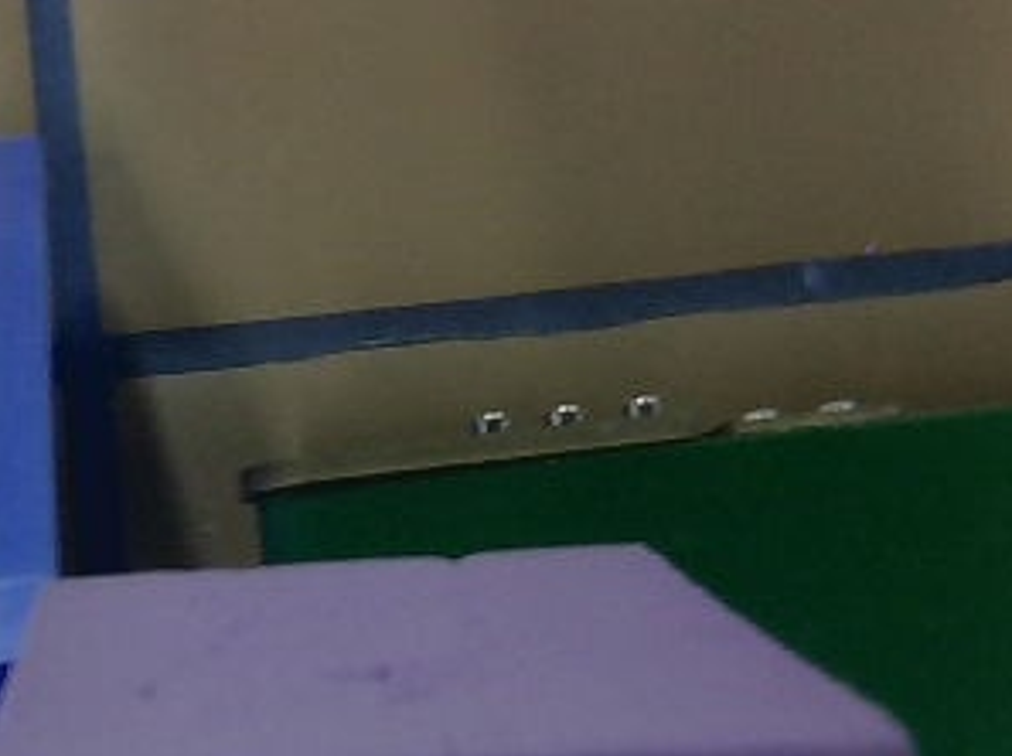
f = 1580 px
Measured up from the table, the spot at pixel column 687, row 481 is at 2.7 in.
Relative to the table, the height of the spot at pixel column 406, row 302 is 0.0 in.
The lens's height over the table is 13.5 in.
